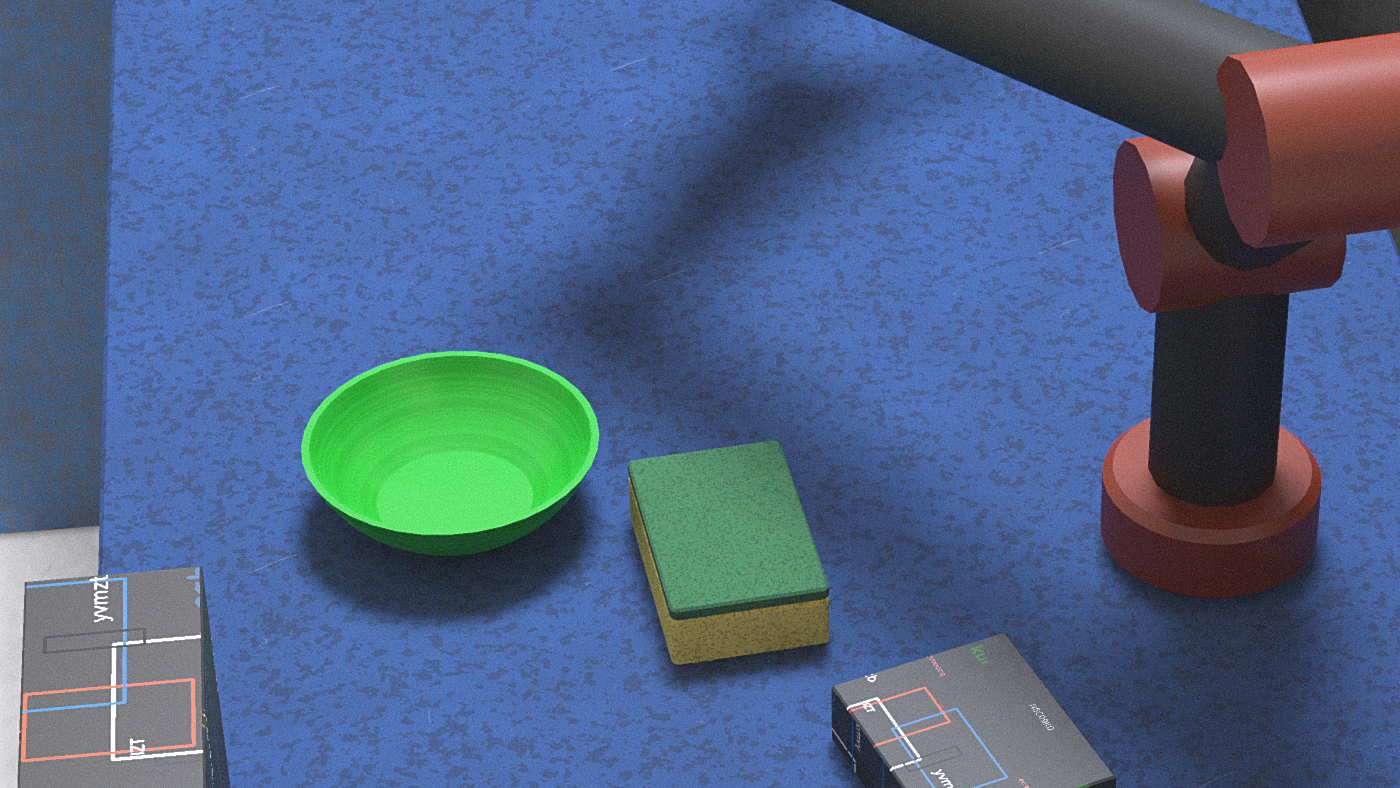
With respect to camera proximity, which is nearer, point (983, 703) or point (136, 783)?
point (136, 783)

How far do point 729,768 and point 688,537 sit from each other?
10.6 centimetres

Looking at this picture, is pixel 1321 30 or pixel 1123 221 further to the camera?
pixel 1321 30

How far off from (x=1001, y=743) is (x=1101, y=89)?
0.244 metres

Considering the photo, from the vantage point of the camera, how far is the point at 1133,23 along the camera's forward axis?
4.772 feet

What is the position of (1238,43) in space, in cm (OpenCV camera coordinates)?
(18.6, -12.1, 142.4)

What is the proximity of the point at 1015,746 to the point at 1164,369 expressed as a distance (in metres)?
0.168

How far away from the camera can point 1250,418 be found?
1.589m

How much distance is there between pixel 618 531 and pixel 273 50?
40.2 centimetres

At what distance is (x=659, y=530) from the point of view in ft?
5.311

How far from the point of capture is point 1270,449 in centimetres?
160.9

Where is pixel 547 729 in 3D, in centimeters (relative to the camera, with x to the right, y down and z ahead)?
(-5.8, 12.8, 157.2)

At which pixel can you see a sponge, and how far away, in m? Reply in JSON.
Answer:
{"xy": [728, 552], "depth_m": 1.607}

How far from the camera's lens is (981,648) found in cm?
156.1

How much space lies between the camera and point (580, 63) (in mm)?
1942

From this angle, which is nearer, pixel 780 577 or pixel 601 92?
pixel 780 577

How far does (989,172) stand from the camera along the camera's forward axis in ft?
6.107

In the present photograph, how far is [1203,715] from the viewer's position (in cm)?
156.9
